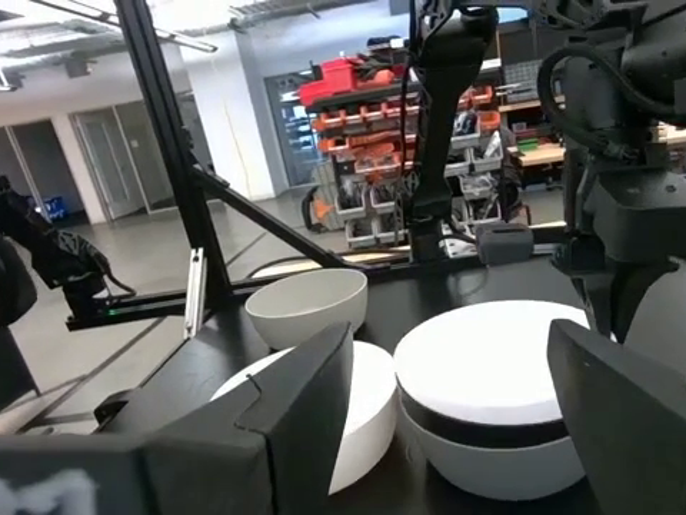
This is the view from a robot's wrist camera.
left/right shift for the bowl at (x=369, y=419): 37mm left
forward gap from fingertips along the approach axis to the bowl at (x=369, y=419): 183mm
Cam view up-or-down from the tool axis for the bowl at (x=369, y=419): Down
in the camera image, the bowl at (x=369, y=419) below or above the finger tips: Below
